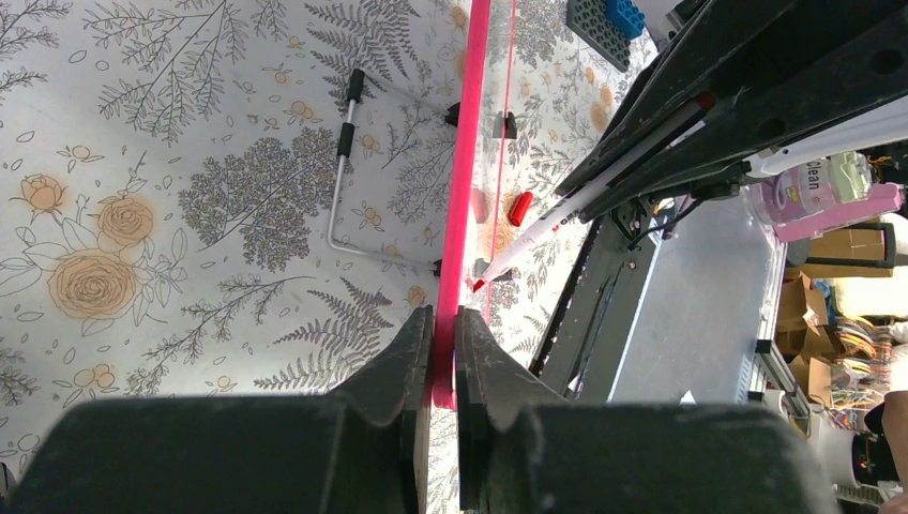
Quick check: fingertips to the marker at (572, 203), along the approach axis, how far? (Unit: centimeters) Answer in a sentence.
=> The marker at (572, 203) lies ahead of the gripper tips, along the gripper axis, by 6.7 cm.
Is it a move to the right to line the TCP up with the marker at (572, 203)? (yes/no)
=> yes
